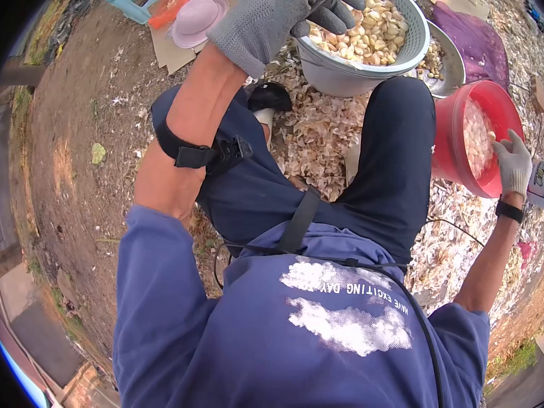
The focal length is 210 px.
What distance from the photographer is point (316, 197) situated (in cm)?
39.4

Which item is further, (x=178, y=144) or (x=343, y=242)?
(x=343, y=242)

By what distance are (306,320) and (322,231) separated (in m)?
0.194

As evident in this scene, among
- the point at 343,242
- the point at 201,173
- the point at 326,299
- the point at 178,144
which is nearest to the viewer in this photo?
the point at 178,144

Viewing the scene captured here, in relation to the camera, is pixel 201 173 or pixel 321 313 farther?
pixel 201 173

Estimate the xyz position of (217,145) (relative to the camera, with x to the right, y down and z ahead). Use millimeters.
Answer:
(-64, -67, 232)

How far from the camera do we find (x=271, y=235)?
36.5 cm

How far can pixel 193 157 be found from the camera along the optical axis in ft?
0.652

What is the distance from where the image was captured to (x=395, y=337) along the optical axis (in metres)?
0.151

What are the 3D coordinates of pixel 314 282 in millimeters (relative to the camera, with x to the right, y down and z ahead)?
(49, 93, 231)

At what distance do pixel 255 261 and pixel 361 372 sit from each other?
180 millimetres

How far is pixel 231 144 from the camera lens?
0.810 ft

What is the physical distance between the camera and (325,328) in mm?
181

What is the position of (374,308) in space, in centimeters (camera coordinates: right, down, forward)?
(10.7, 11.2, 18.4)

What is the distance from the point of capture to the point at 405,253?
34.9 cm

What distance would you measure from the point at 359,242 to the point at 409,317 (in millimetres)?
157

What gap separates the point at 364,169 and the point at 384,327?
0.278 m

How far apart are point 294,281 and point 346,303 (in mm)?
66

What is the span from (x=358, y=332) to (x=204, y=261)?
2.939 ft

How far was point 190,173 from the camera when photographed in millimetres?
220

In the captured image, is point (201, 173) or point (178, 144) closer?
point (178, 144)

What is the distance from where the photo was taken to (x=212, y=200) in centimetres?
33.6

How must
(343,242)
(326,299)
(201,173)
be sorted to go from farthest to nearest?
(343,242) > (201,173) > (326,299)
